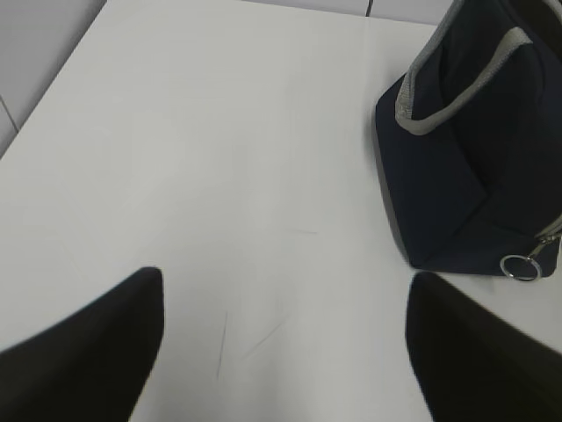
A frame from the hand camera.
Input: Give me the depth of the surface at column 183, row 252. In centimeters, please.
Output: 39.8
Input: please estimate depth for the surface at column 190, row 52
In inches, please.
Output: 23.1
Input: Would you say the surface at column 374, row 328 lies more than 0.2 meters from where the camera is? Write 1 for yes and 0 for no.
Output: 1
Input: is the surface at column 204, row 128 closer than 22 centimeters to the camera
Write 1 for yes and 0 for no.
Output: 0
